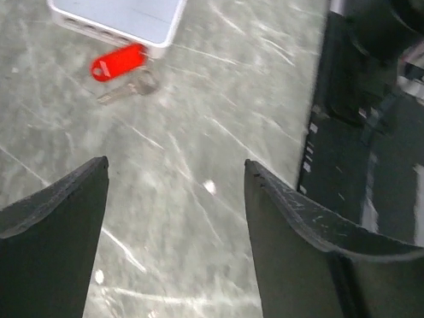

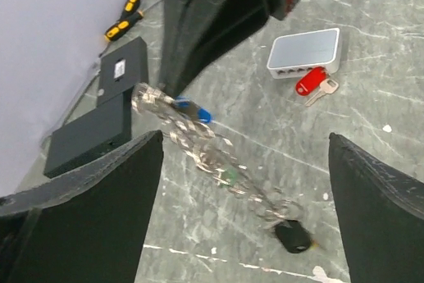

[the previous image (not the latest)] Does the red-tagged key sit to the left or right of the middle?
Left.

